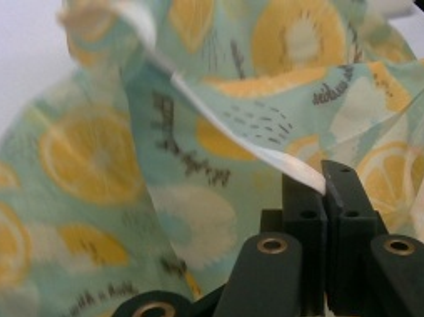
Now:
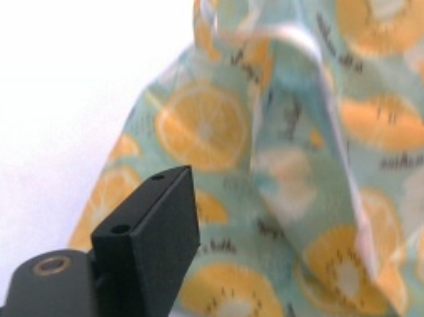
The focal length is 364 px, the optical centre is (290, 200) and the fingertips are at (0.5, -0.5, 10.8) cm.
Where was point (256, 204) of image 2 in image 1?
[159, 239]
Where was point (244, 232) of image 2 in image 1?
[147, 272]
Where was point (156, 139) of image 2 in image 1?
[40, 166]
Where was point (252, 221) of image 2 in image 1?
[155, 258]
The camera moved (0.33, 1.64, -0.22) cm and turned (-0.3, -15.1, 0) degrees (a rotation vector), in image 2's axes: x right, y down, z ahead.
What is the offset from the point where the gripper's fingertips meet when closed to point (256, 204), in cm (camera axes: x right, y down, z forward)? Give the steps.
Same point in image 1: (159, 239)
Lens distortion: small
Corrected for the turn = (159, 239) rotated by (0.3, 15.1, 0) degrees = (260, 235)
Parallax in y = 235 - 204 = 31 px
Pixels from centre = 235 - 200 = 35 px
Depth = (focal length * move down - pixels from centre * move ahead) / parallax = (364 * 1.64 - 35 * (-0.22)) / 31 = (596.96 - (-7.7)) / 31 = 604.66 / 31 = 19.5 cm
Right of the camera = (x - centre x) * depth / focal length = (256 - 290) * 19.5 / 364 = -1.8 cm
Down from the camera = (y - centre y) * depth / focal length = (204 - 200) * 19.5 / 364 = 0.2 cm
Offset = (right, down, depth) - fingertips = (-1.8, 0.2, 19.5) - (0.5, -0.5, 10.8) = (-2.3, 0.7, 8.7) cm
Between the fingers? no
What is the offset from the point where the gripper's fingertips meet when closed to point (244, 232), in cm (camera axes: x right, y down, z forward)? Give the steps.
Same point in image 1: (147, 272)
Lens distortion: small
Corrected for the turn = (147, 272) rotated by (0.3, 15.1, 0) degrees = (250, 266)
Parallax in y = 266 - 232 = 34 px
Pixels from centre = 266 - 200 = 66 px
Depth = (focal length * move down - pixels from centre * move ahead) / parallax = (364 * 1.64 - 66 * (-0.22)) / 34 = (596.96 - (-14.52)) / 34 = 611.48 / 34 = 18.0 cm
Right of the camera = (x - centre x) * depth / focal length = (244 - 290) * 18.0 / 364 = -2.3 cm
Down from the camera = (y - centre y) * depth / focal length = (232 - 200) * 18.0 / 364 = 1.6 cm
Offset = (right, down, depth) - fingertips = (-2.3, 1.6, 18.0) - (0.5, -0.5, 10.8) = (-2.8, 2.1, 7.2) cm
Between the fingers? no
